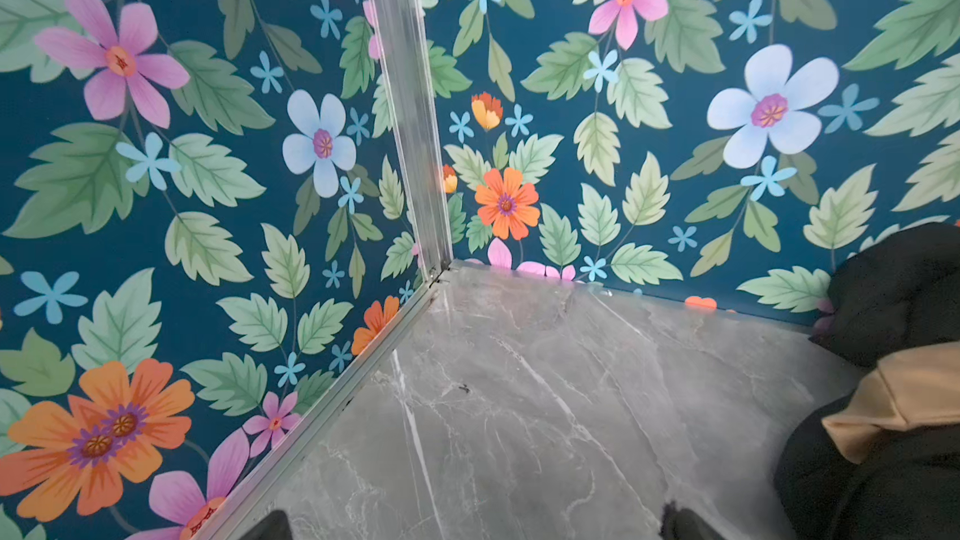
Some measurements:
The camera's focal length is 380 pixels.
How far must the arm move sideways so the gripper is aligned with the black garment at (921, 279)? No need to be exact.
right 14 inches
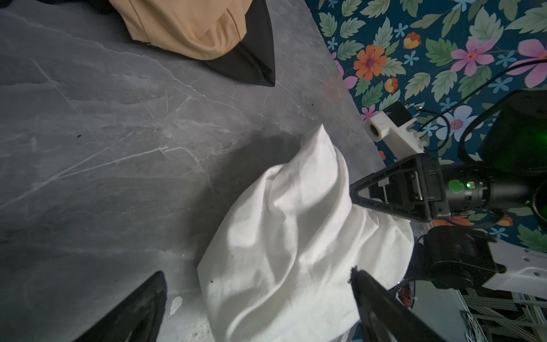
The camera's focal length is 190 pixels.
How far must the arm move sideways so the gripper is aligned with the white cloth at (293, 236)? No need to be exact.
right 1 inch
